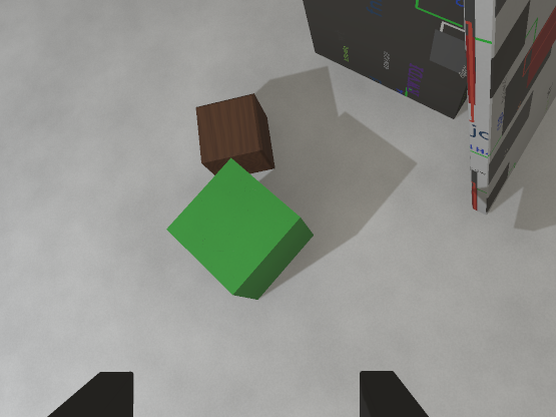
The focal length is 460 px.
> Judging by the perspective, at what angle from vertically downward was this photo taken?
18°.
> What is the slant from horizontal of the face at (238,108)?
0°.
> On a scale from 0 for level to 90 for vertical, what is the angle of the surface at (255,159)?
90°.
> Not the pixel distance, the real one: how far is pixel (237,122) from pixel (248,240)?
6 centimeters.
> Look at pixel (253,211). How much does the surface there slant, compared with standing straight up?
90°.
